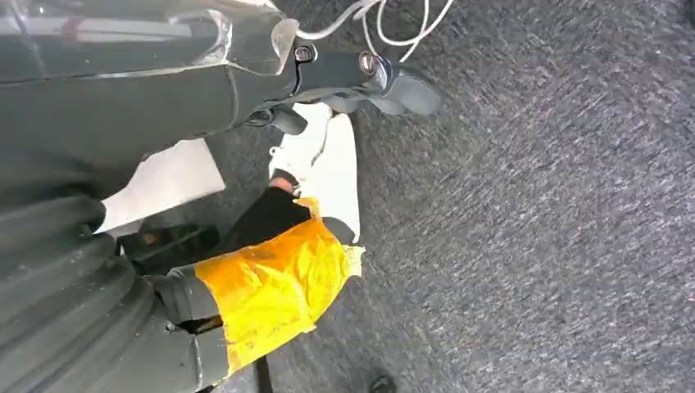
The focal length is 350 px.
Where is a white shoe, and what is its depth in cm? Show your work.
Position in the image: (331, 183)
Edges: (307, 180), (355, 178)
Apparent size = √((355 - 307)² + (180 - 178)²) = 48 px
Real size ≈ 9.7 cm
Distance from the camera = focal length × real size / apparent size = 350 × 9.7 / 48 = 70.7 cm
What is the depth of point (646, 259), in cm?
48.4
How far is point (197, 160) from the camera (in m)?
1.041
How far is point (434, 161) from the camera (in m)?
0.669
